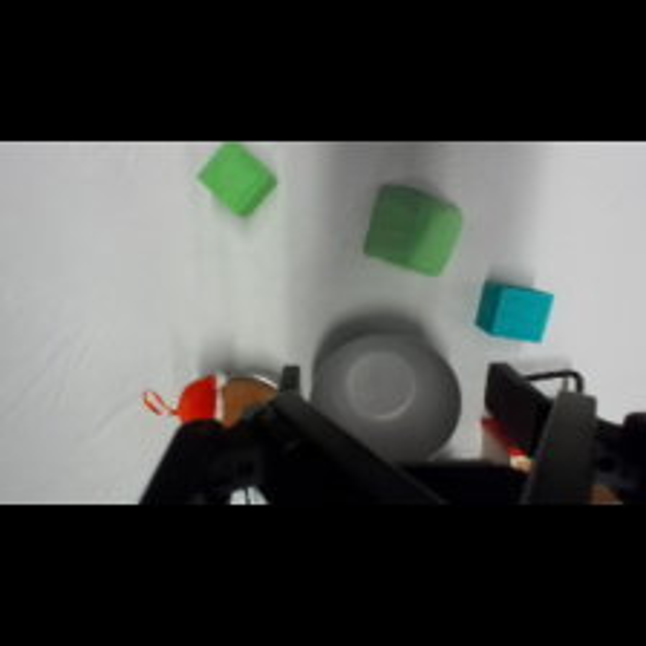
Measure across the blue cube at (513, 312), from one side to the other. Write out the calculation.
Physical size ≈ 6.0 cm
Opposite edges: (508, 339), (519, 285)
Size in the image = √((519 − 508)² + (339 − 285)²) = 55 px
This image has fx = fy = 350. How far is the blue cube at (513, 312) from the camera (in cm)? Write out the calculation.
Distance = focal length × physical size / size in the image = 350 × 6.0 / 55 = 38.2 cm
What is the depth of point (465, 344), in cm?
44.1
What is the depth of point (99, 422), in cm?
48.7
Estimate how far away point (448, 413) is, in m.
0.412
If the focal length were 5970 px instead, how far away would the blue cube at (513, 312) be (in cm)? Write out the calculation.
Distance = focal length × physical size / size in the image = 5970 × 6.0 / 55 = 651.3 cm
